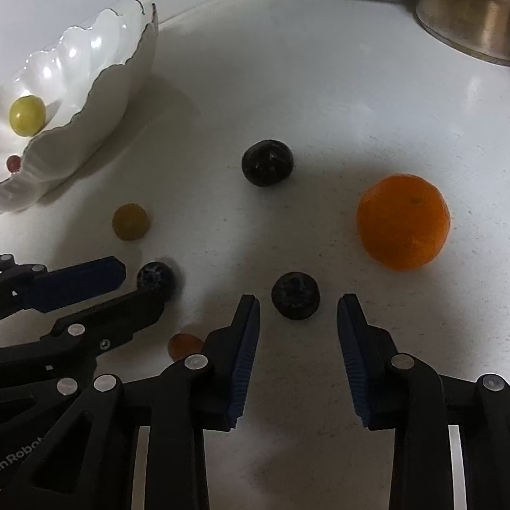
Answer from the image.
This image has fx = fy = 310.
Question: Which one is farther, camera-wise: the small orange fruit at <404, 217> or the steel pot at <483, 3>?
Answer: the steel pot

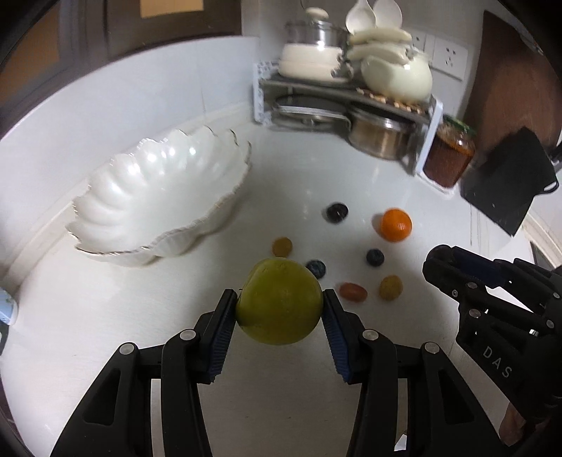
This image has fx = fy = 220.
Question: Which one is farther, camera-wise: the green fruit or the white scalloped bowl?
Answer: the white scalloped bowl

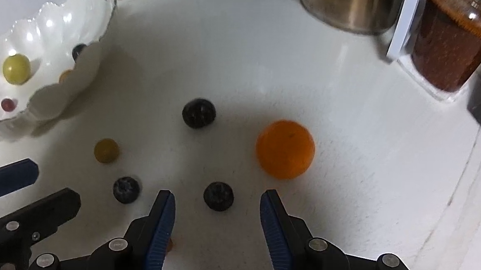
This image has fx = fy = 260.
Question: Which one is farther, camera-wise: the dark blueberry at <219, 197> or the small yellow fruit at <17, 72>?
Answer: the small yellow fruit

